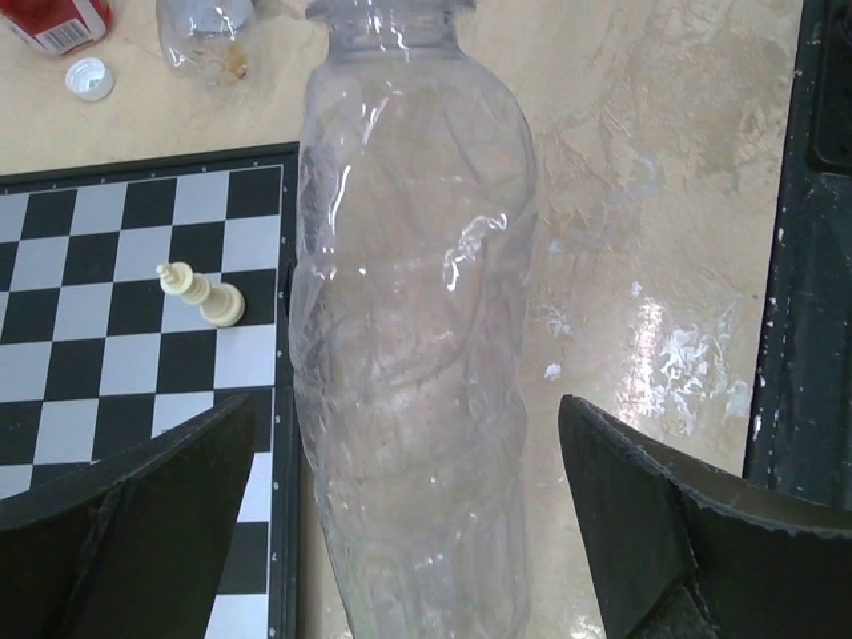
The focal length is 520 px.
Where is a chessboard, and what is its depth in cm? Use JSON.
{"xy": [111, 362], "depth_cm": 30.5}
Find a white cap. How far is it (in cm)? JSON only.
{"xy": [89, 80], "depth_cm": 38.9}
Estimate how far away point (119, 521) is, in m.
0.082
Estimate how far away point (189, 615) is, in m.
0.106
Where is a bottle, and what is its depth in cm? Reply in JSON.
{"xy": [55, 27], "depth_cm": 38.1}
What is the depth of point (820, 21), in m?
0.335
